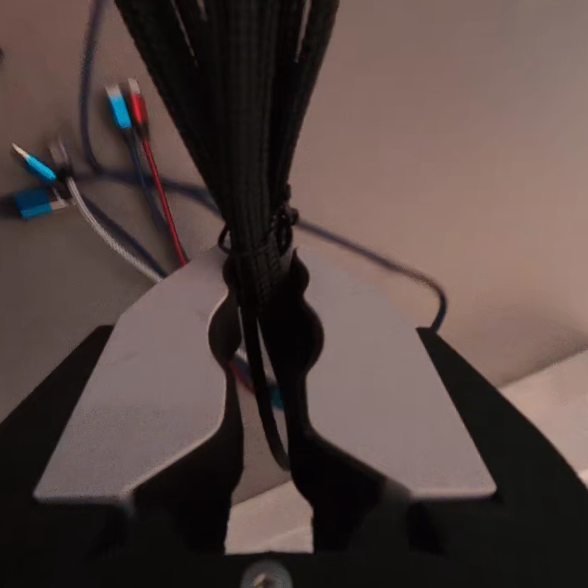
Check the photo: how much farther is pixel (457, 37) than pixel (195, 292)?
Roughly 15.0 centimetres

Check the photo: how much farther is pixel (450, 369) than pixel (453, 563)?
Roughly 3.2 centimetres

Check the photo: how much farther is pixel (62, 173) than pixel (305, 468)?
Roughly 14.8 centimetres

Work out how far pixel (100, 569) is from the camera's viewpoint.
Roughly 5.2 centimetres

